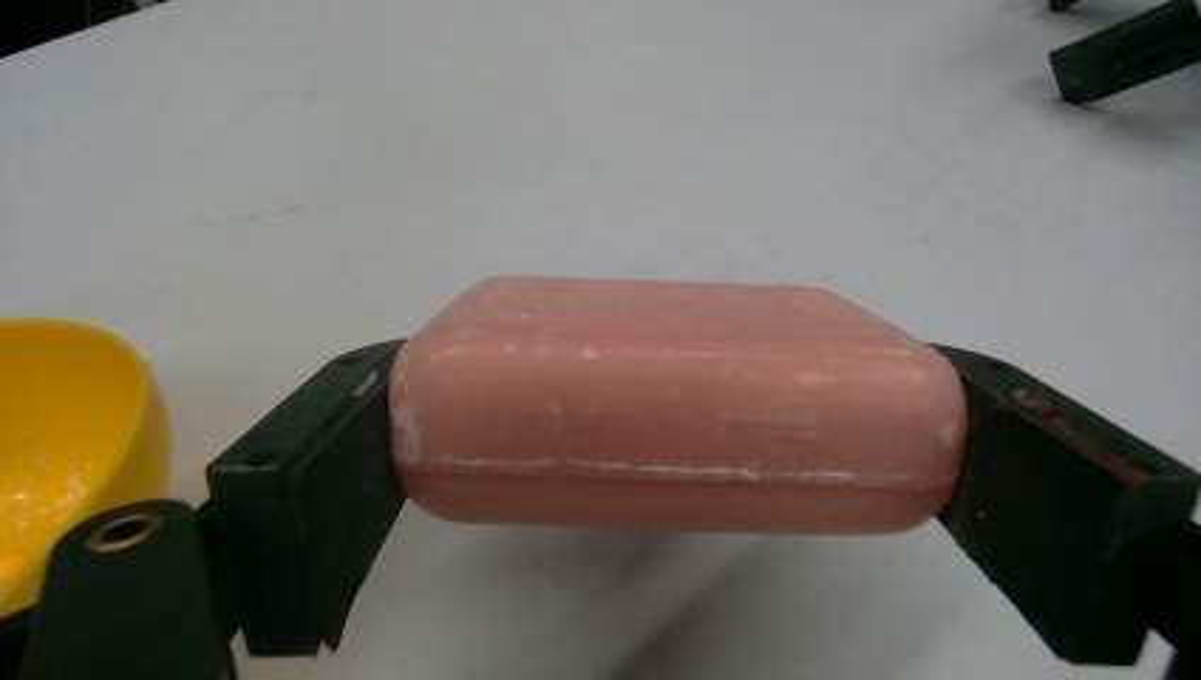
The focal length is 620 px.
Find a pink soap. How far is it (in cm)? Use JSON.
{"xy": [644, 403], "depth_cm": 7.4}
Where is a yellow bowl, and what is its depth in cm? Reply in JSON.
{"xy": [86, 426], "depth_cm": 12.6}
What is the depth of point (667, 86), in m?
0.248
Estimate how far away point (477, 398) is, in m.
0.075
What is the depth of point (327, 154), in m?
0.228
